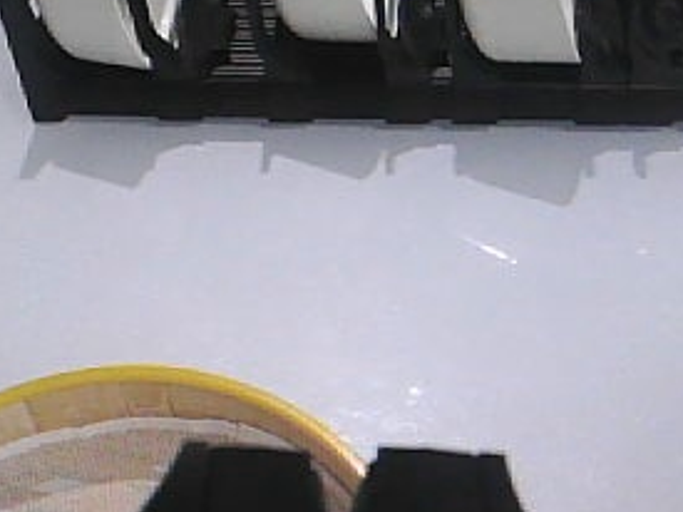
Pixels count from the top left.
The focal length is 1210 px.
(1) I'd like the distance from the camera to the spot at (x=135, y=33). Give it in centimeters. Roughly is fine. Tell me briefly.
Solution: 60 cm, roughly.
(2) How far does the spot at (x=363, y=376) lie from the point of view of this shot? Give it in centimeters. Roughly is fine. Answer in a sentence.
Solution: That's 52 cm.
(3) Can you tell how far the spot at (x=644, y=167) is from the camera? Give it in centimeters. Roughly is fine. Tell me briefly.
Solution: Estimated at 59 cm.
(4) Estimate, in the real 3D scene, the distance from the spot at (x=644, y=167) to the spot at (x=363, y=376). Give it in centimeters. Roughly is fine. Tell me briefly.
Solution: Straight line: 18 cm.
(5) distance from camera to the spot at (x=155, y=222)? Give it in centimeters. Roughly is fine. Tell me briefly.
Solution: Looks like 58 cm.
